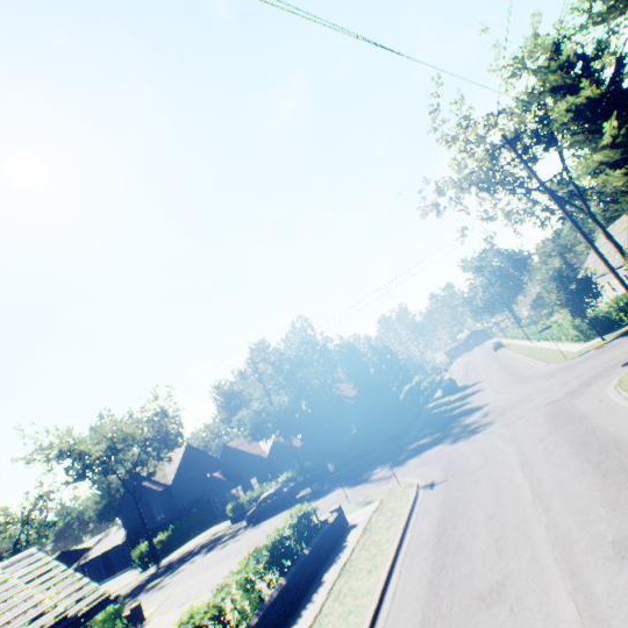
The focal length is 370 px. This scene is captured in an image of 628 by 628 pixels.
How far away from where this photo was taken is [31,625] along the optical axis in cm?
944

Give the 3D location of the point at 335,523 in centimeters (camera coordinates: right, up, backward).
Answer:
(98, -880, -1618)

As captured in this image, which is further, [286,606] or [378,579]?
[286,606]

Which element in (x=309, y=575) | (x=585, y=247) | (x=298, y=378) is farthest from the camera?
(x=585, y=247)

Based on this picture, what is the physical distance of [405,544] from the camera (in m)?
12.0

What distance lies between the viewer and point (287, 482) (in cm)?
3572

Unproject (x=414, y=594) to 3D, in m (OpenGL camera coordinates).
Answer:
(2.43, -6.63, -9.09)

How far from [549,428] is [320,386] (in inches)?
909

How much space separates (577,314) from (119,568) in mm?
65374

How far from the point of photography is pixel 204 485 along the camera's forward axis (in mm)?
57756

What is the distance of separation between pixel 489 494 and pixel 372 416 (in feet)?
80.5

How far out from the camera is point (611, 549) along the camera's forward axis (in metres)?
6.81

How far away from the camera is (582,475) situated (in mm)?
9818

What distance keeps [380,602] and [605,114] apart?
16.9 m

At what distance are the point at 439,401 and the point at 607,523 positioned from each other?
3509 centimetres

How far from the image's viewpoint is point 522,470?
12200 mm

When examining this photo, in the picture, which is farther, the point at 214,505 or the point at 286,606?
the point at 214,505

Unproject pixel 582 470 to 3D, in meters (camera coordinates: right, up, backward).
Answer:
(7.36, -4.25, -10.04)

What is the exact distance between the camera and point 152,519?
5359 cm

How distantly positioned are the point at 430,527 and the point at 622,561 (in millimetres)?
6414

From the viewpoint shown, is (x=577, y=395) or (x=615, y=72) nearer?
(x=615, y=72)

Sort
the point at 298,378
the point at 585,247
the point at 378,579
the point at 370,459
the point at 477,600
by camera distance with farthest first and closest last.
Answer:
the point at 585,247 → the point at 298,378 → the point at 370,459 → the point at 378,579 → the point at 477,600

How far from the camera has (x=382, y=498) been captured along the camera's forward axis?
58.4 feet
